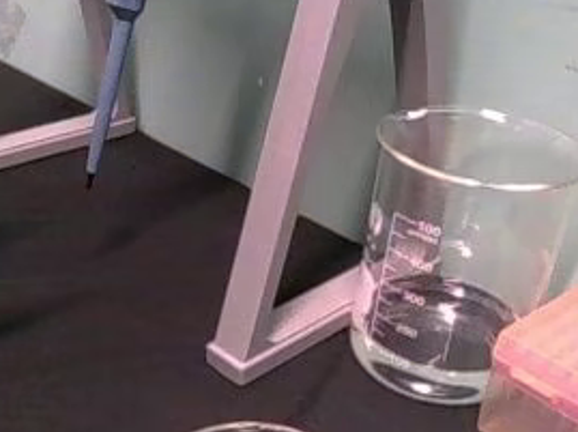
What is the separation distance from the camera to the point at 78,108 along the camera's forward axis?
70.0 centimetres

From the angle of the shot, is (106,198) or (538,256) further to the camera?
(106,198)

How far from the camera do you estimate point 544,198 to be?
1.168ft

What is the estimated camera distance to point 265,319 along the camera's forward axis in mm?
396

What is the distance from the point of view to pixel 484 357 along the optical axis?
1.283ft

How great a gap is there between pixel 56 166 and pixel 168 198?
9.2cm

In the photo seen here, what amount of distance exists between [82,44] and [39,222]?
228 millimetres

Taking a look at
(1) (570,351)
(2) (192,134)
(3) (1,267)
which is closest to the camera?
(1) (570,351)

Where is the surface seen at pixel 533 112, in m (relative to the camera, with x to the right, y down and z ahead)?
(0.119, -0.050, 0.436)

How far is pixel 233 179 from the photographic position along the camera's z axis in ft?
1.988

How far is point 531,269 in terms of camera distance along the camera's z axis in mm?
379

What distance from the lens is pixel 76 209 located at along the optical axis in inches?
21.21

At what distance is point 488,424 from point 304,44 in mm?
186

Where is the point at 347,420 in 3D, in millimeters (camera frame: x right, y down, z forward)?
(26, 93, 384)

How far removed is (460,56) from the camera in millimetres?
456

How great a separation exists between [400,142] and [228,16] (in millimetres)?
204

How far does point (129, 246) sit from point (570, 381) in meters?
0.264

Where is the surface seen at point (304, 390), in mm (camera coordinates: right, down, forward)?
(7, 83, 399)

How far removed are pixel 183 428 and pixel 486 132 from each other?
20.2 centimetres

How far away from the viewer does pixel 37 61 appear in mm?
751

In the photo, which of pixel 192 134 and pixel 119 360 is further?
pixel 192 134

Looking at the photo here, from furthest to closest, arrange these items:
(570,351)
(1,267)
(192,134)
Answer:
(192,134)
(1,267)
(570,351)

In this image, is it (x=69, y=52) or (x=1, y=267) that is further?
(x=69, y=52)
